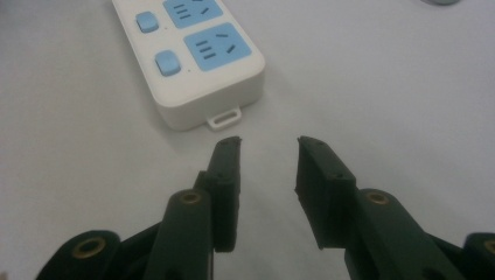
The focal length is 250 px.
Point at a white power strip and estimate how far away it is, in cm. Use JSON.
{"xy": [201, 61], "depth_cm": 15.5}
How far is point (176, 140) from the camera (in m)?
0.164
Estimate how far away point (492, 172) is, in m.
0.154
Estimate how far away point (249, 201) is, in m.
0.146
